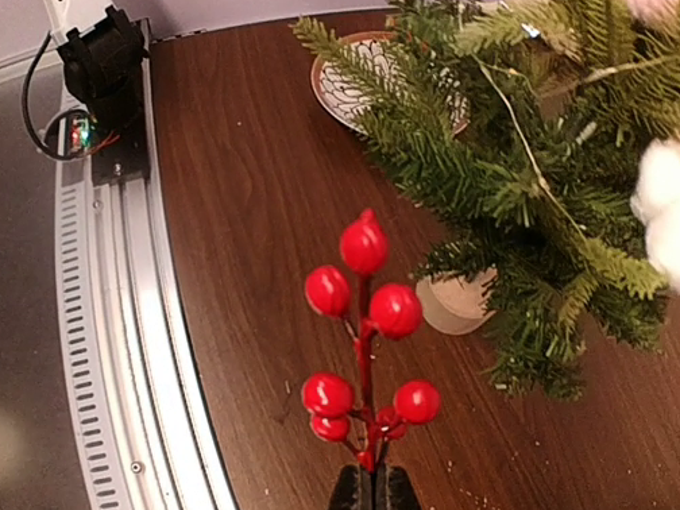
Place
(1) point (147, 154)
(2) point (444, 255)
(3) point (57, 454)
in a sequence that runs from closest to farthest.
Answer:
(2) point (444, 255) < (3) point (57, 454) < (1) point (147, 154)

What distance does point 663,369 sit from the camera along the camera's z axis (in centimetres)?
42.4

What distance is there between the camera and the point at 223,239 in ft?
1.479

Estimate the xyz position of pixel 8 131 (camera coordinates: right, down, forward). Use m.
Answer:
(-0.446, -0.160, 0.488)

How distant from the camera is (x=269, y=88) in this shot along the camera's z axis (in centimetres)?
55.4

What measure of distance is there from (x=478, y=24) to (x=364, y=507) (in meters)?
0.181

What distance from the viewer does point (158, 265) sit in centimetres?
42.9

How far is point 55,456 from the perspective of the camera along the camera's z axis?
13.06 inches

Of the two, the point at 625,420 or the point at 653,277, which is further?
the point at 625,420

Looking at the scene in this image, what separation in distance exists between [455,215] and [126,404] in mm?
320

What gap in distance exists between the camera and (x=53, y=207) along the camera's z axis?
0.445m

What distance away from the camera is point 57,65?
0.550 meters

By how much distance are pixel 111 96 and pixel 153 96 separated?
3.84 inches

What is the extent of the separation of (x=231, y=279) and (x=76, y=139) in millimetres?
284

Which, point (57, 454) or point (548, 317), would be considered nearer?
point (548, 317)

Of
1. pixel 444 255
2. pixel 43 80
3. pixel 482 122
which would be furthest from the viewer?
pixel 43 80

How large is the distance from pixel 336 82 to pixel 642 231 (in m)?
0.444

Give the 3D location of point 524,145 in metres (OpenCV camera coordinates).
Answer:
(0.073, -0.044, 0.168)

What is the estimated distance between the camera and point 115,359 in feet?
1.251

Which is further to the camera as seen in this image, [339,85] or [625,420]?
[339,85]

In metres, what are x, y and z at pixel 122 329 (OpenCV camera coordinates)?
(-0.205, 0.071, 0.395)

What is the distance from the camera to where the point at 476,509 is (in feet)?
1.153

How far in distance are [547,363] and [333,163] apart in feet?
1.157
